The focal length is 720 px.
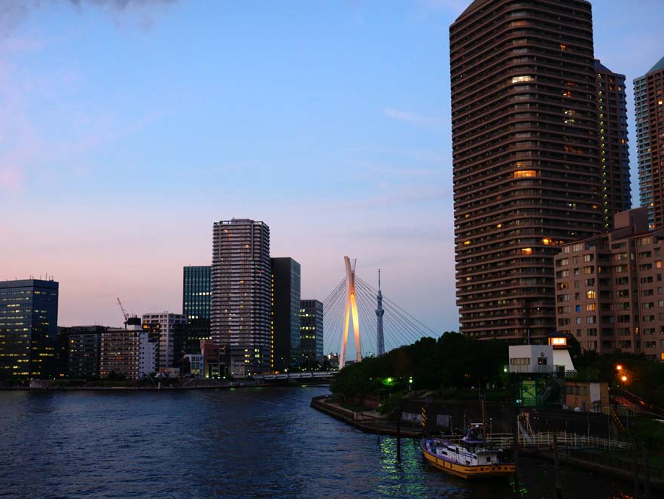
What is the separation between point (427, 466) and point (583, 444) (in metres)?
17.1

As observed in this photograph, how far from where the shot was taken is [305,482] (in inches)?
2881

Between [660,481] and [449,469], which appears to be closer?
[660,481]

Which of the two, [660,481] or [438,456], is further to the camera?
[438,456]

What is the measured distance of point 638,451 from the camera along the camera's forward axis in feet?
228

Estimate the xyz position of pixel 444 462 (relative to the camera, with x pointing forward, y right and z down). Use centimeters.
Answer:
(7365, 1163, 2202)

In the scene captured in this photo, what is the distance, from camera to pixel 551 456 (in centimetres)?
7570

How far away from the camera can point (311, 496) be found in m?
66.4

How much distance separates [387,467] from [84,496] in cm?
3157

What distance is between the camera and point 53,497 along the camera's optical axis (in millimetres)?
68592

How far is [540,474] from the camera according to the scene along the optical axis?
69124 mm

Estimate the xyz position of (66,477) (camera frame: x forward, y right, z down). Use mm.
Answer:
(79566, -29325, 25249)

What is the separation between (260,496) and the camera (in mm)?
66822

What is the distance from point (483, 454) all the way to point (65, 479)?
148 ft

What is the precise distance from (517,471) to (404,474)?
12.8 m

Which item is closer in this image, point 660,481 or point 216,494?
point 660,481

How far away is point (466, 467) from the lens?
68.6m

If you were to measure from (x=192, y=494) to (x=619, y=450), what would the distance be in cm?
4317

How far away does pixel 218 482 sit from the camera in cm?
7484

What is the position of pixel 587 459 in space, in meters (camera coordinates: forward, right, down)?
(70.61, 25.39, 20.88)

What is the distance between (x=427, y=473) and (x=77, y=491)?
35250 millimetres
